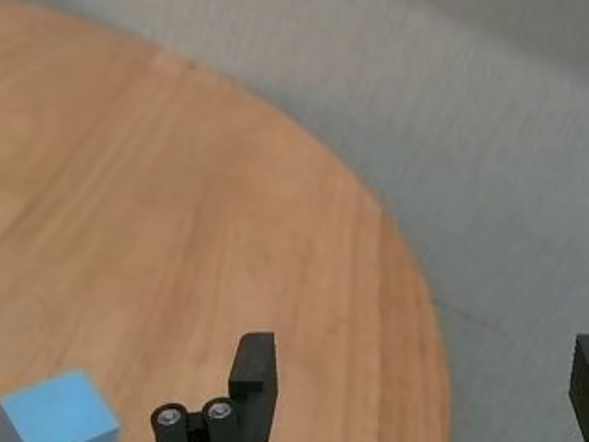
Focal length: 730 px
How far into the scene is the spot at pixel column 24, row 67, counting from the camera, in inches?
20.3 inches
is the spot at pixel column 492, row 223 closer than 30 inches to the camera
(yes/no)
Yes
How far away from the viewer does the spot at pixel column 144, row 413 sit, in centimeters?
31.1 centimeters
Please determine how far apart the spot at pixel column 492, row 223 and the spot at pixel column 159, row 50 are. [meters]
0.303 meters
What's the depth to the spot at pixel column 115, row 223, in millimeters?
405 millimeters
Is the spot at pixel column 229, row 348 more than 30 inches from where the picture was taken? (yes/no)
No
